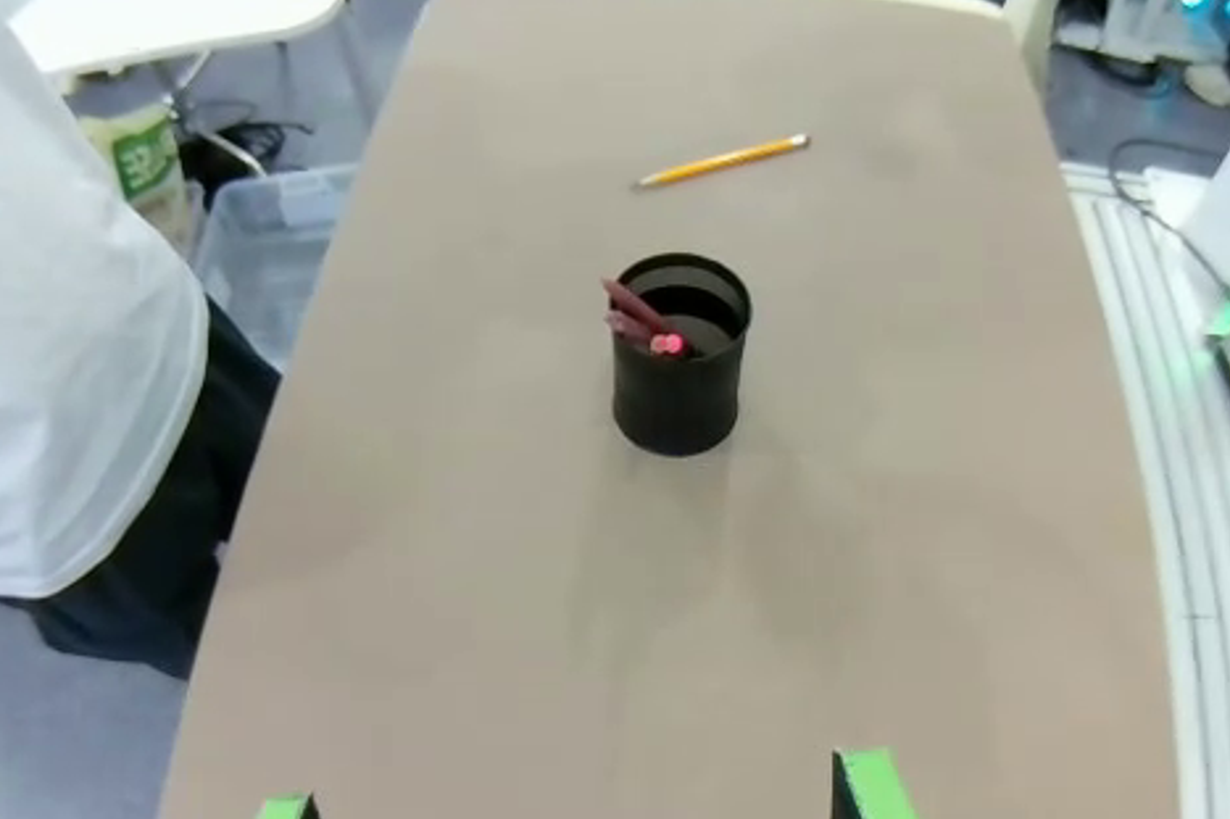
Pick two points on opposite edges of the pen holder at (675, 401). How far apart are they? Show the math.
Real size ≈ 12.3 cm
Edges: (664, 454), (690, 256)
Size in the image = √((690 - 664)² + (454 - 256)²) = 200 px
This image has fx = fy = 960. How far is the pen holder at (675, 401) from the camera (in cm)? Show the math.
Depth = focal length × real size / size in the image = 960 × 12.3 / 200 = 59.0 cm
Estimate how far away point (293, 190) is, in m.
1.889
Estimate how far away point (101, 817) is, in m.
1.445
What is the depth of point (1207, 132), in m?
1.989
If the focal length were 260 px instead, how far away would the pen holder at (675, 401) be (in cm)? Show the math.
Depth = focal length × real size / size in the image = 260 × 12.3 / 200 = 16.0 cm
